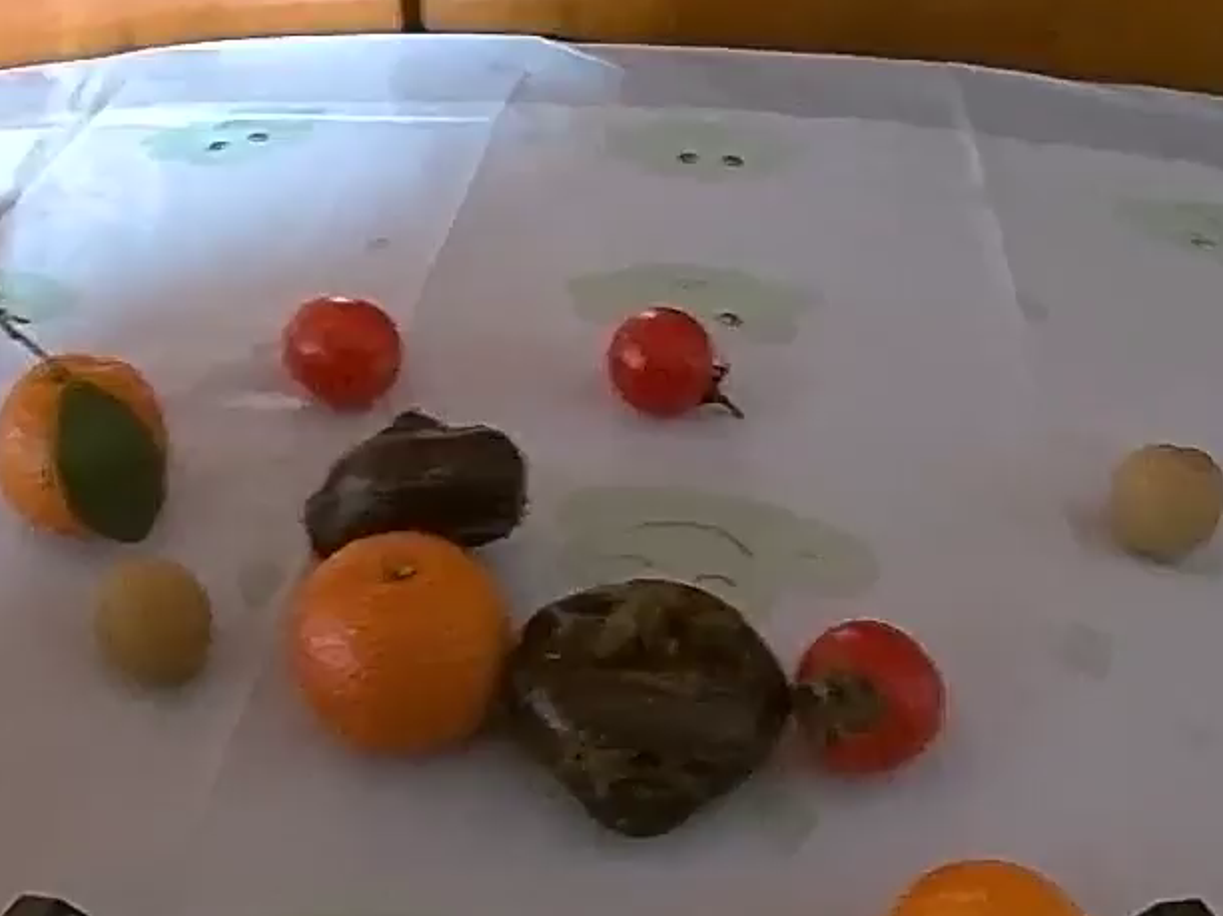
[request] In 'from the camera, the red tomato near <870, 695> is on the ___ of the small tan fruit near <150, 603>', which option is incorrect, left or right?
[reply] left
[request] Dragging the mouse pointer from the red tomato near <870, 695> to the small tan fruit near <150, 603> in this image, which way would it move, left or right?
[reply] left
